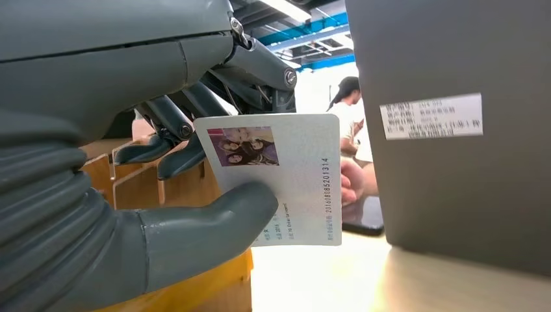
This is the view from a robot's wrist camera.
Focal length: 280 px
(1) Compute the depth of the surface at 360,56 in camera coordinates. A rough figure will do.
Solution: It's about 20 cm away.
